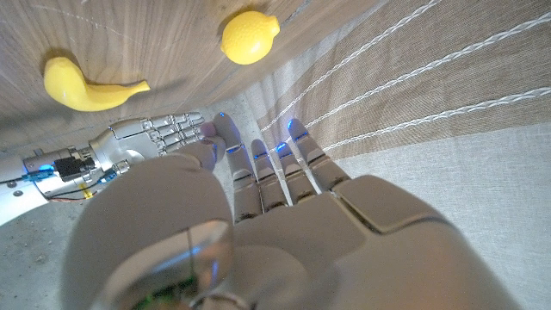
* **deeper of the point at (372, 38) and the yellow toy banana at (82, 85):** point at (372, 38)
* **the point at (425, 160) depth (from camera) (meters):** 0.47
* **which nearer the point at (218, 29) vs the point at (247, 136):** point at (218, 29)
* **the yellow toy banana at (82, 85) / the lemon at (248, 37) distance (meters):** 0.20
* **depth of the lemon at (248, 37) (meters):** 0.24
